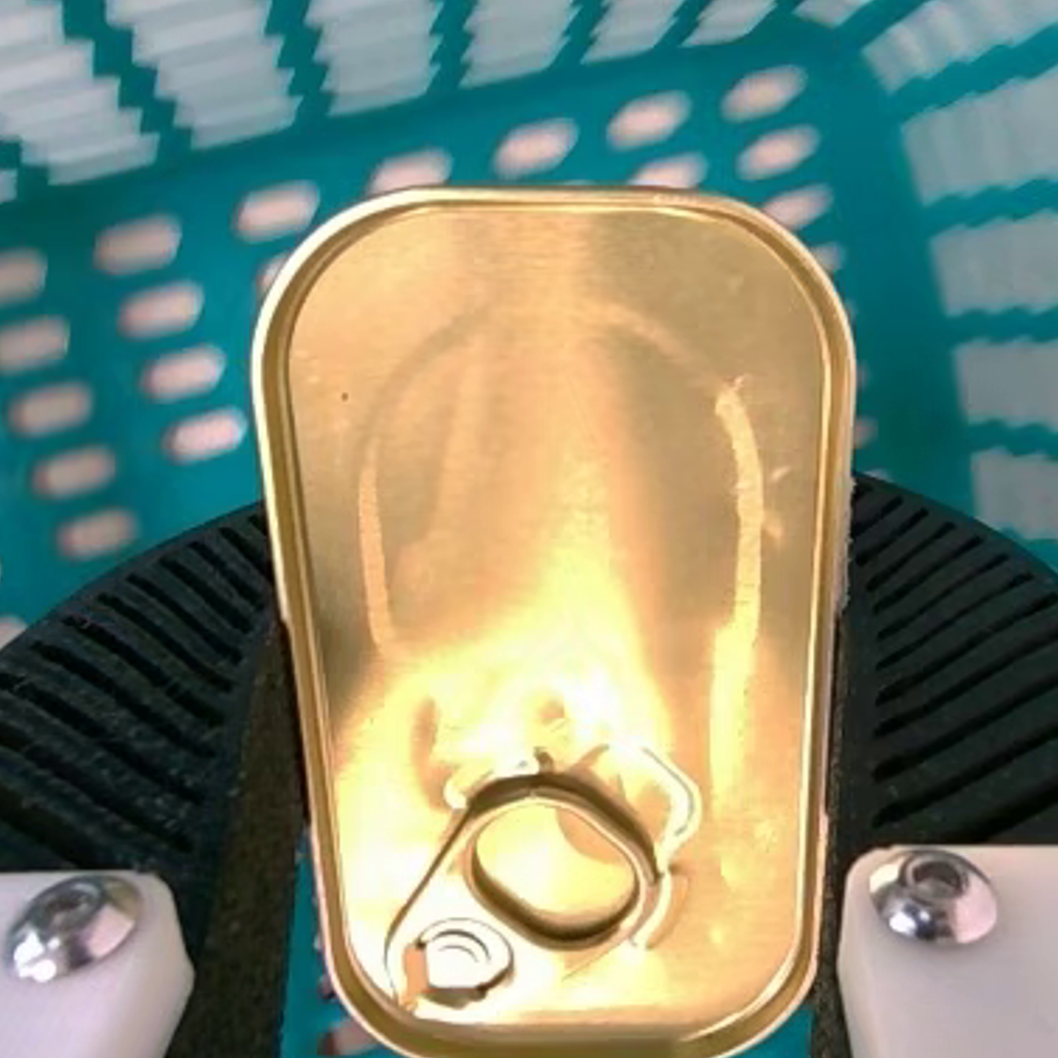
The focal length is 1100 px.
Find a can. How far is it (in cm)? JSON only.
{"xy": [557, 411], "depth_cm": 10.5}
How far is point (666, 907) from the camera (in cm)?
11.6
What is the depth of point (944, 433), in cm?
35.4
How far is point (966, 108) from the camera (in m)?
0.293
